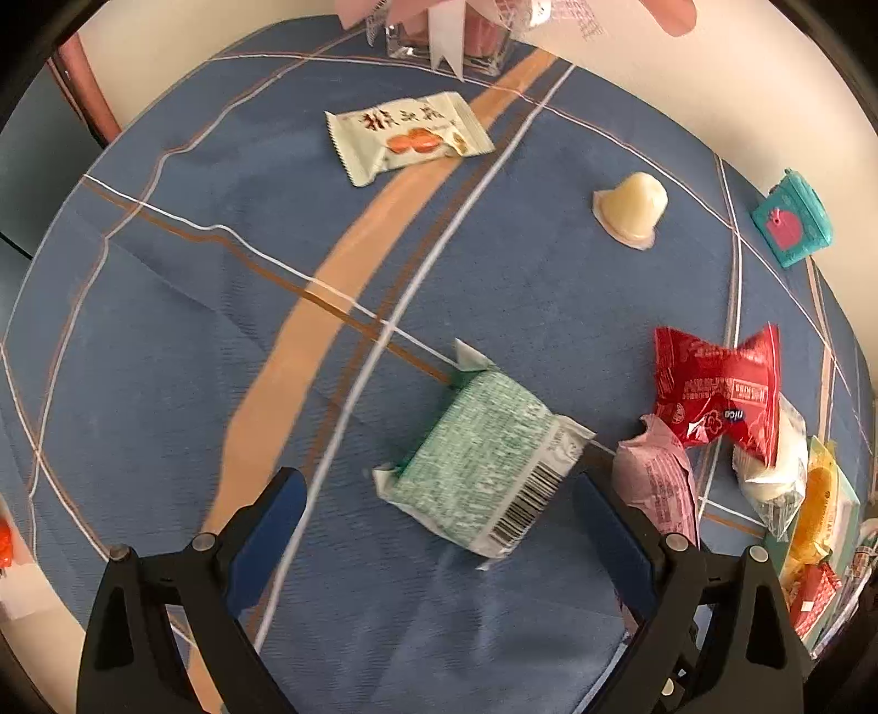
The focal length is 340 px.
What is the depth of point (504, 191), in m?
0.17
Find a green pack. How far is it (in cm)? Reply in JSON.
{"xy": [484, 460], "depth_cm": 11.2}
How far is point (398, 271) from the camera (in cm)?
15.1
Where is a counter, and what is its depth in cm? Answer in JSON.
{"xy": [165, 341], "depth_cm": 13.2}
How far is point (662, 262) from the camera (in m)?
0.17
